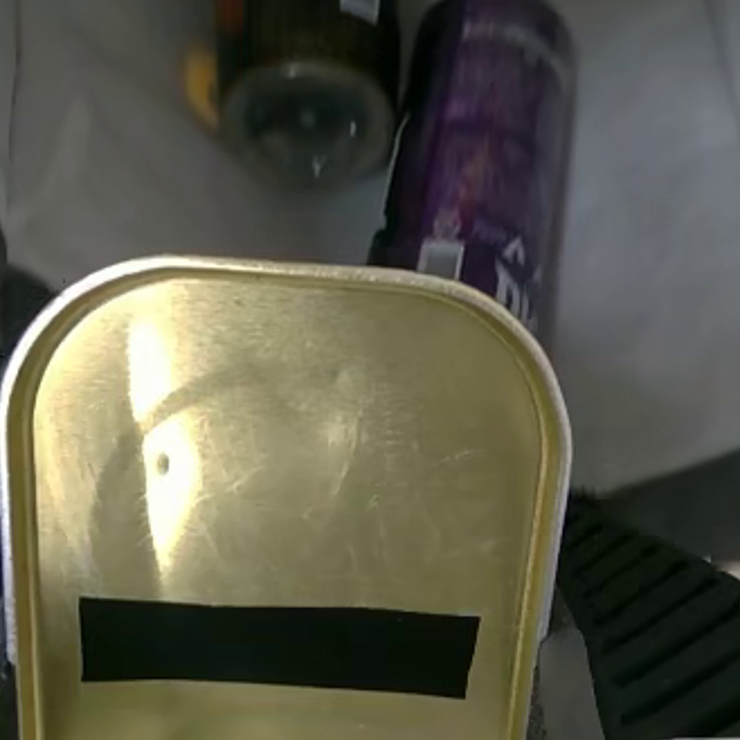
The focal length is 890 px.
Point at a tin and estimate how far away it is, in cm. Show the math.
Pixel: (284, 441)
Edge pixels: (10, 629), (543, 629)
Apparent size = 543 - 10 = 533 px
Real size ≈ 5.5 cm
Depth = focal length × real size / apparent size = 890 × 5.5 / 533 = 9.2 cm
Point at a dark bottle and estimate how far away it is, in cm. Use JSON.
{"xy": [309, 57], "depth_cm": 27.7}
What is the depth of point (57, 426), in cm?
8.8
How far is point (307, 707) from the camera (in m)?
0.095
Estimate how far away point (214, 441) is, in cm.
9.0
